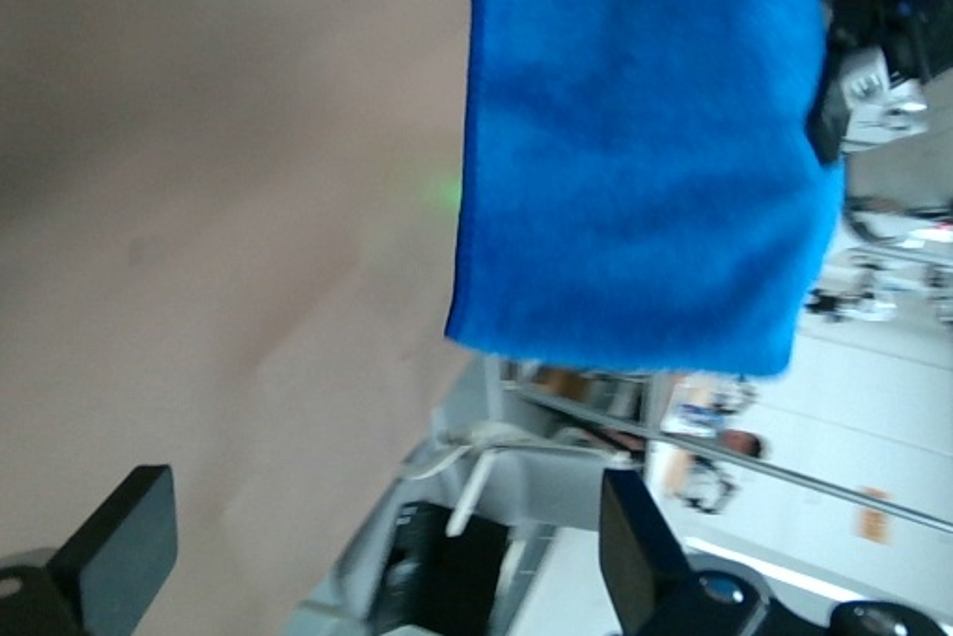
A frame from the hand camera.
Which way to the towel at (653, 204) from the tool tip, left or right?
Options: right | left
Answer: right
By how much should the gripper move forward to bring its tips level with the towel?
Options: 0.12 m | 0.22 m
Answer: 0.12 m
Need the vertical delta between the gripper's pointing axis and the towel in end-effector coordinates.
Options: down 0.07 m | up 0.07 m
Answer: up 0.07 m
